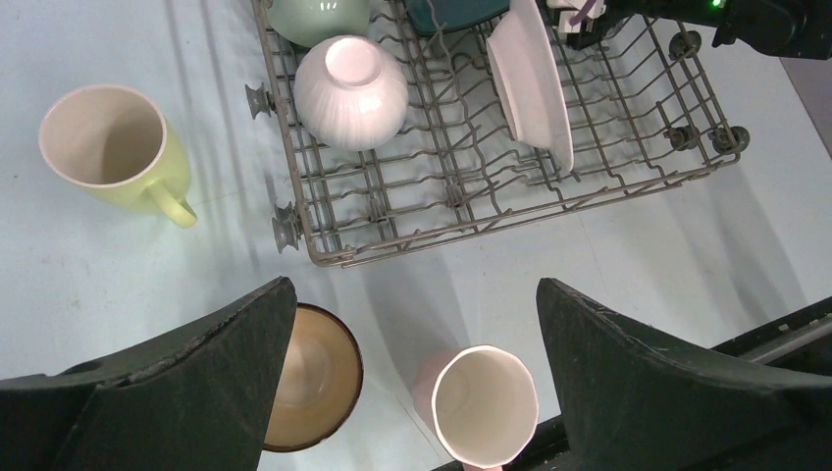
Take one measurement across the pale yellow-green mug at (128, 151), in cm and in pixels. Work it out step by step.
True span ~ 8.2 cm
Edge pixels: (103, 200), (154, 104)
Span in the image = sqrt((154 - 103)**2 + (200 - 104)**2) = 109 px
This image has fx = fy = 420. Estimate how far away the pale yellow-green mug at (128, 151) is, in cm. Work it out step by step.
Depth = focal length * true span / span in the image = 420 * 8.2 / 109 = 31.6 cm
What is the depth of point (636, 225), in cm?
50.2
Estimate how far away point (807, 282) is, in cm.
53.8
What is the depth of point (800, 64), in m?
0.634
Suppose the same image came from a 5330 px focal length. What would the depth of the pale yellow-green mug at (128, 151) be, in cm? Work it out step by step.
Depth = focal length * true span / span in the image = 5330 * 8.2 / 109 = 401.0 cm
